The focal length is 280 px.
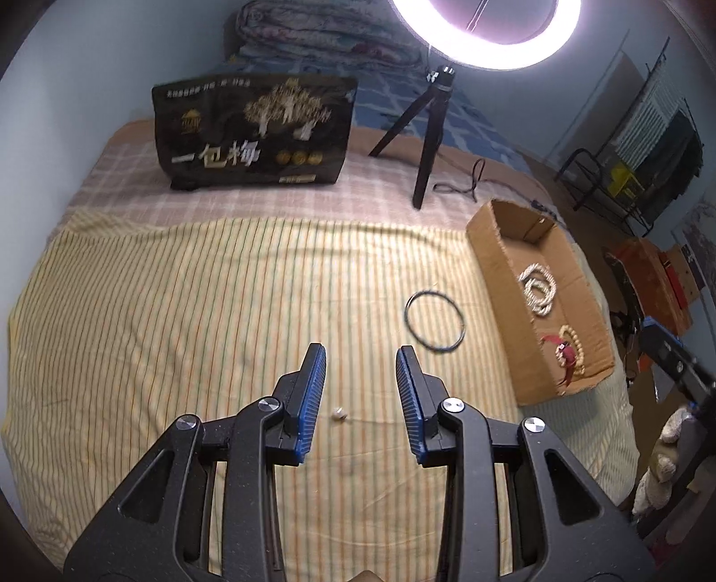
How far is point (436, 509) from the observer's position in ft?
0.596

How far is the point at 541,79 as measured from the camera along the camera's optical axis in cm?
107.7

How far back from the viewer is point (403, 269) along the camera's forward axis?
302 millimetres

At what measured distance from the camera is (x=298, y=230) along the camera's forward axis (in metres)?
0.292

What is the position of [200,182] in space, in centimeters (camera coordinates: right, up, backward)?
(-19.6, 13.4, -28.4)

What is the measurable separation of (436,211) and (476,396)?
0.843 feet

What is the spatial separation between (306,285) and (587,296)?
15.20 inches

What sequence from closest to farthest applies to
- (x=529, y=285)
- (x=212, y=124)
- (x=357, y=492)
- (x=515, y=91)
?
(x=357, y=492), (x=212, y=124), (x=529, y=285), (x=515, y=91)

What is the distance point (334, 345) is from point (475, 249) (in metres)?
0.227

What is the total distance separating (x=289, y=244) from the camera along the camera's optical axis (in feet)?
0.918

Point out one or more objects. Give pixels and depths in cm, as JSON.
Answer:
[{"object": "small pale bead", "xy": [339, 413], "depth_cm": 21.0}, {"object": "striped sheet", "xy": [179, 314], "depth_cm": 21.5}]

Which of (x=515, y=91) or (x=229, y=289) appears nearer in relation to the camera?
(x=229, y=289)

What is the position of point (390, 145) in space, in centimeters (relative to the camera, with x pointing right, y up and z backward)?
(5.9, 26.3, -44.8)

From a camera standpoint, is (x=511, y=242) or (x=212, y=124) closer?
(x=212, y=124)

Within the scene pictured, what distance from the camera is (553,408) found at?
256mm

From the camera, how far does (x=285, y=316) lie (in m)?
0.244

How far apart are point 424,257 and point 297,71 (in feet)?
2.414

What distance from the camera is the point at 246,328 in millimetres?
229
